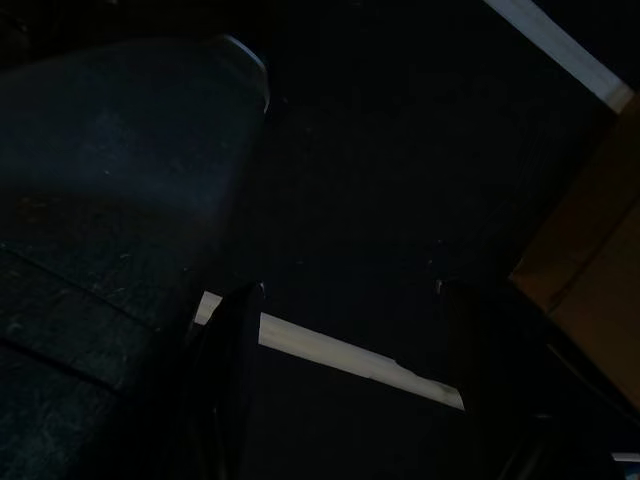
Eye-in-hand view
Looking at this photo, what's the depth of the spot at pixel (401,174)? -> 21.1 in
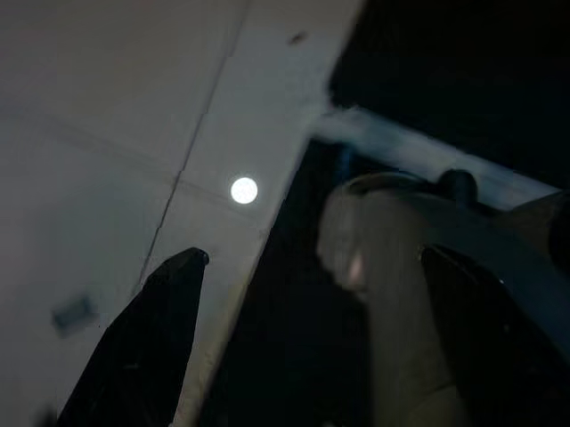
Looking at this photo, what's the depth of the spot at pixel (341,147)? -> 22.9 in
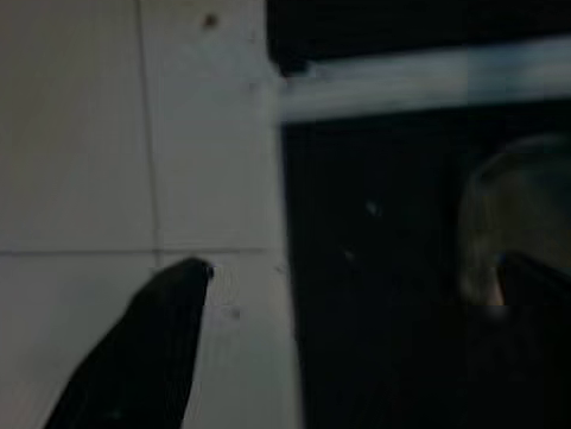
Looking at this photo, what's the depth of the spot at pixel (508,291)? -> 3.9 in
